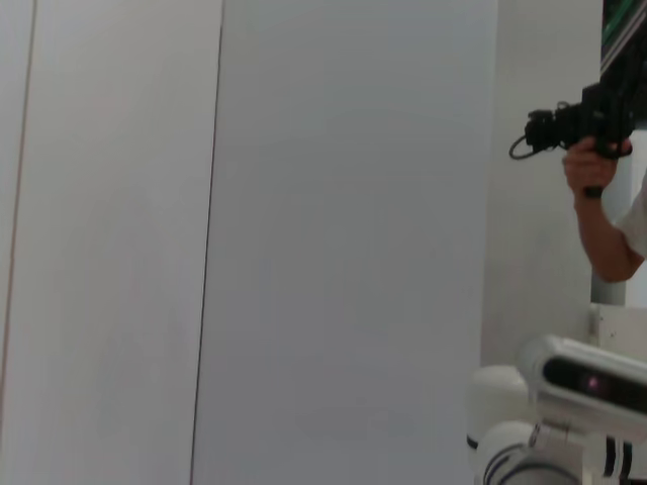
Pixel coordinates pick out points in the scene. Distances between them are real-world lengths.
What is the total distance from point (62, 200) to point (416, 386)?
0.50m

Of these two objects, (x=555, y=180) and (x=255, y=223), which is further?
(x=555, y=180)

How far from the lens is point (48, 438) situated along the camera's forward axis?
0.56 m

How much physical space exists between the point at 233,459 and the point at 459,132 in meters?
0.55

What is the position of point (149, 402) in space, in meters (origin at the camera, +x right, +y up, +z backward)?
(-0.198, -0.186, -0.732)

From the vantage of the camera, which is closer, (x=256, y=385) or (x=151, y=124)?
(x=151, y=124)

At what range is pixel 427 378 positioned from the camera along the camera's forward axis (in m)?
0.82

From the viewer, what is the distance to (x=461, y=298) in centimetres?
83.1

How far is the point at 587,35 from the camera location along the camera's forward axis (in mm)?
1911

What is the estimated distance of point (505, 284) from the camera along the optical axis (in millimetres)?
1873

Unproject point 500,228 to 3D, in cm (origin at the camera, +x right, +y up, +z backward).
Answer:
(55.9, 5.0, -188.1)

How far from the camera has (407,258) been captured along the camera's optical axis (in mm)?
843

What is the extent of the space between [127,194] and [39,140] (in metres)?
0.15

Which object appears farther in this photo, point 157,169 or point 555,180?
point 555,180

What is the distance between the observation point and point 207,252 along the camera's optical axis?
2.897 feet

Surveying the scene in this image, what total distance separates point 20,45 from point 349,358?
21.26 inches

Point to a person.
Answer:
[594,225]

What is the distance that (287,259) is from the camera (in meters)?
0.86
